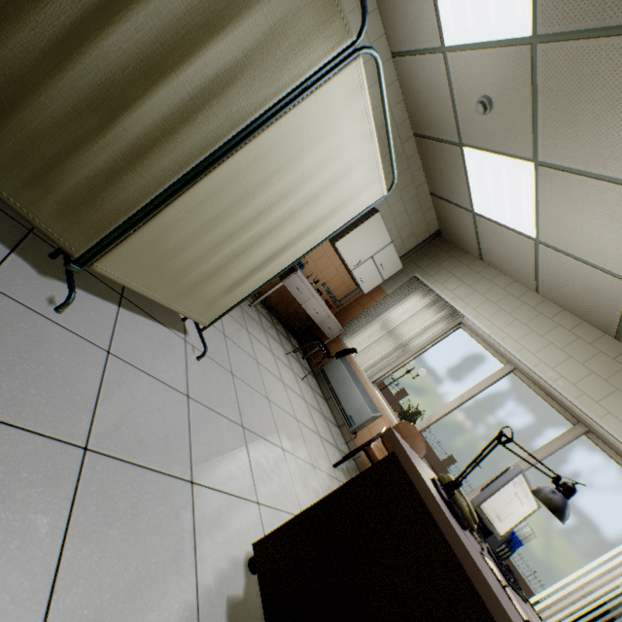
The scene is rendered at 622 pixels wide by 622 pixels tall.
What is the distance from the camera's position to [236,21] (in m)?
1.15

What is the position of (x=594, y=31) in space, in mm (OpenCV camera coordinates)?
(1785, -1761, 1960)

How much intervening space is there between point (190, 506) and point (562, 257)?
411cm

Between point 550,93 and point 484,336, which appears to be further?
point 484,336

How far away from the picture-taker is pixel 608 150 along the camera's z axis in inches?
90.7

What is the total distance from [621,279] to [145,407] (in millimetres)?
4041

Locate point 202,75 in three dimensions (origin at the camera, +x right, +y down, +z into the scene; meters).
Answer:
(-0.42, -0.92, 1.21)

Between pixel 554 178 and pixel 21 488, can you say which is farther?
pixel 554 178

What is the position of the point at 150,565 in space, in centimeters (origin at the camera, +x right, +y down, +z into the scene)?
(-52, 83, 101)

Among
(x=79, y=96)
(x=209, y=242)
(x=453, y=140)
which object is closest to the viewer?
(x=79, y=96)

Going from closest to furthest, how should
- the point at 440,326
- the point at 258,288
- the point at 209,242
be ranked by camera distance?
the point at 209,242
the point at 258,288
the point at 440,326

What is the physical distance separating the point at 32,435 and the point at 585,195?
3.92 m

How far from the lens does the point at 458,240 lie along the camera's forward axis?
206 inches

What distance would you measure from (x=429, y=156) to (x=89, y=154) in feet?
14.4

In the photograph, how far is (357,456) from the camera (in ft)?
13.4

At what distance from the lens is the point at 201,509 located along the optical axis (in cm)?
134

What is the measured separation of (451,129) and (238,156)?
10.9 feet

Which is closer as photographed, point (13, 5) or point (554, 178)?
point (13, 5)

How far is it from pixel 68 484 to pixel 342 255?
13.7 feet

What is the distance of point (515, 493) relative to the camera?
1812 mm

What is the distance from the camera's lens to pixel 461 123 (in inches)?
136

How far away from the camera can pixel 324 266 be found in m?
5.23

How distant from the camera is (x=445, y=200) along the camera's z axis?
4.81 meters
